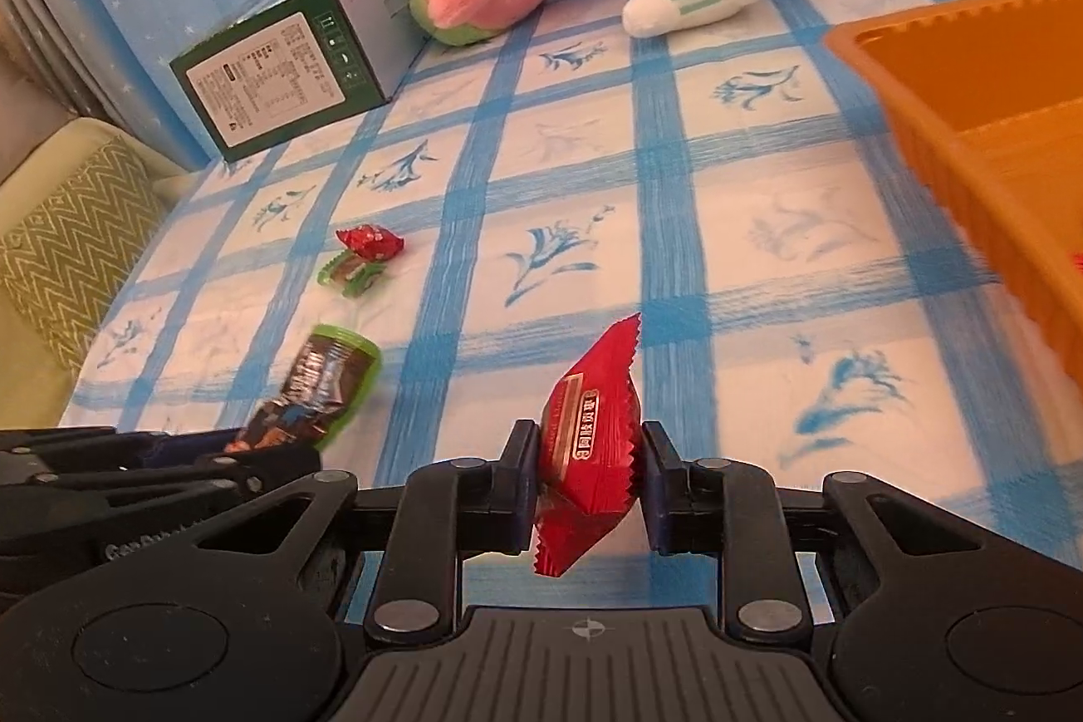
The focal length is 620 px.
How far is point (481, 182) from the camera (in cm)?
37.0
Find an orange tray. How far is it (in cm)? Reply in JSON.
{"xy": [1034, 101], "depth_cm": 26.8}
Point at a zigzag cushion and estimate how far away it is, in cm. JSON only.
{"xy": [65, 262], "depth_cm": 85.8}
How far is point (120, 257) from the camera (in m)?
0.958
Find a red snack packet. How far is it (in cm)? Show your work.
Location: (590, 416)
Edges: (582, 554), (596, 341)
Span in the image = √((596 - 582)² + (554 - 341)²) = 213 px
Physical span ≈ 4.8 cm
Distance from the camera = focal length × physical span / span in the image = 620 × 4.8 / 213 = 14.0 cm
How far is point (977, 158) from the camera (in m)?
0.178
